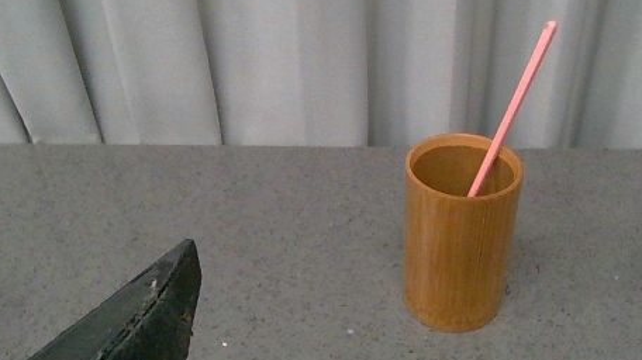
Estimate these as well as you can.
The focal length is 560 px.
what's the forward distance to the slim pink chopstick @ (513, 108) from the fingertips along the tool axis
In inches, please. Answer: 11.2 in.
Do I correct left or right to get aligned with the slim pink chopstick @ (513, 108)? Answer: Right.
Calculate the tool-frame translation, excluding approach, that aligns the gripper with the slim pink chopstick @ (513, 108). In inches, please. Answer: 3.7 in to the right / 4.8 in down.
